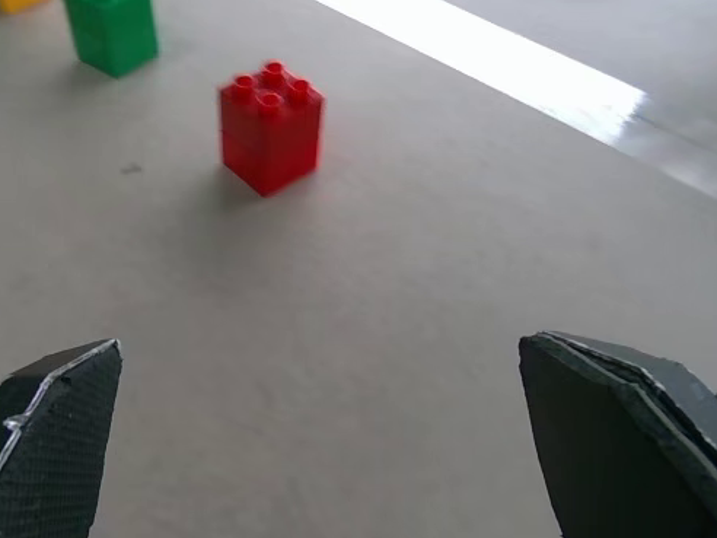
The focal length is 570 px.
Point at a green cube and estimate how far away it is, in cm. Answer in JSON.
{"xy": [108, 3], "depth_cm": 25.0}
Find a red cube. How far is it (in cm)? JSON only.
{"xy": [270, 108], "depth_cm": 20.2}
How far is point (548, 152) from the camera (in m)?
0.243
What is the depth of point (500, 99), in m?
0.264
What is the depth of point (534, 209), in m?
0.223
